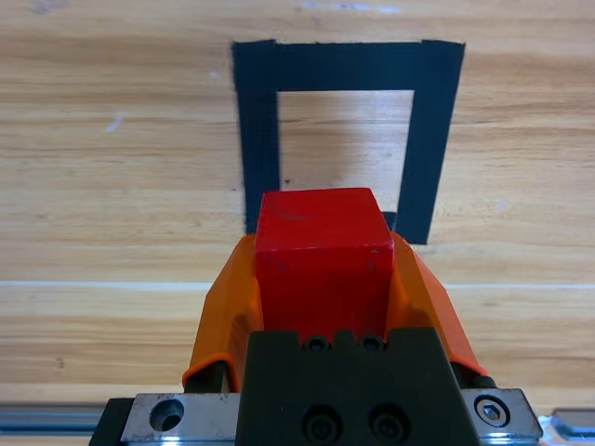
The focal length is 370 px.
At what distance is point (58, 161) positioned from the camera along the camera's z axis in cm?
18.6

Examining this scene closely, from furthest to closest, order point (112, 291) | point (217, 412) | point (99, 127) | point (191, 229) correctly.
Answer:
point (112, 291) → point (191, 229) → point (99, 127) → point (217, 412)

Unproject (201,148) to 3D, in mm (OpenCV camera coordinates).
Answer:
(-47, -39, 182)

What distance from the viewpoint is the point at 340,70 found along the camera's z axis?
0.164m

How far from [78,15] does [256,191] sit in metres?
0.109

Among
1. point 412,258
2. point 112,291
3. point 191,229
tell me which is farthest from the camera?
point 112,291

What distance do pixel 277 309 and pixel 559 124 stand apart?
163mm

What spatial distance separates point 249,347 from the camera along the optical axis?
0.077 metres

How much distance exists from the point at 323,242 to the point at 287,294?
0.020 meters

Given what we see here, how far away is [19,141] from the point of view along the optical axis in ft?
0.593

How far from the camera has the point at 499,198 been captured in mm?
192

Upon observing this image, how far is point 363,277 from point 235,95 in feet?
0.357

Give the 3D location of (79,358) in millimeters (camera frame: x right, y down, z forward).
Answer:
(-151, 92, 251)

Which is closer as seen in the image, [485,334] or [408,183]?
[408,183]

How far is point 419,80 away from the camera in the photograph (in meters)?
0.166

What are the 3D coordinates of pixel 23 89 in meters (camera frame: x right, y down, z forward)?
(-0.128, -0.064, 0.169)

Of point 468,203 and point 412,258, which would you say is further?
point 468,203

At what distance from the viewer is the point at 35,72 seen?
0.166 m

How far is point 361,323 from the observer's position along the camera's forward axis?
0.119 m

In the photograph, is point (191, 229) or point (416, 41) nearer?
point (416, 41)

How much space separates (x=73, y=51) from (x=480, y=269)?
0.780 ft

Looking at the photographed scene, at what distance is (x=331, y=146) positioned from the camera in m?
0.181

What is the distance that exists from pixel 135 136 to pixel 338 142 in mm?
100
